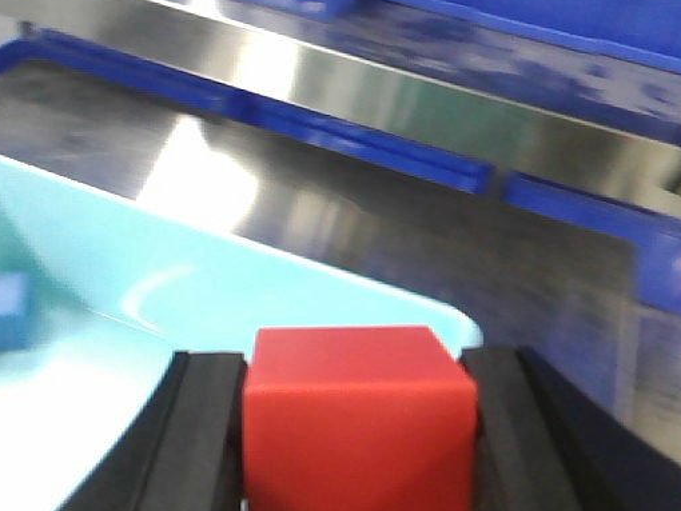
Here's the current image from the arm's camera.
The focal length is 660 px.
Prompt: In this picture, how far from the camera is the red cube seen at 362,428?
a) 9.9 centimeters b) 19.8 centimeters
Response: a

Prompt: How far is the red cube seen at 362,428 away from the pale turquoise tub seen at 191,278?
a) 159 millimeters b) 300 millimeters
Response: b

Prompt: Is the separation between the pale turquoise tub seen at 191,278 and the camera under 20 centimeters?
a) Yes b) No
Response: b

